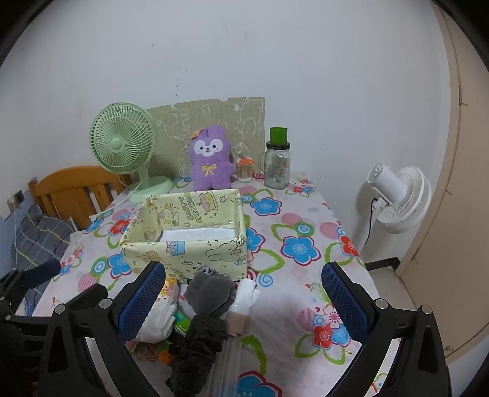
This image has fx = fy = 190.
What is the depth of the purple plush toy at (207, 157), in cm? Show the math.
Real size ≈ 12.9 cm
Endpoints: (189, 158), (229, 156)
Size in pixels = sqrt((229 - 189)^2 + (158 - 156)^2) = 40 px
Depth = focal length * real size / size in pixels = 190 * 12.9 / 40 = 61.3 cm
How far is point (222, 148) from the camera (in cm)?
56.7
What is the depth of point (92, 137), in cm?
38.6
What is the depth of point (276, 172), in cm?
55.2
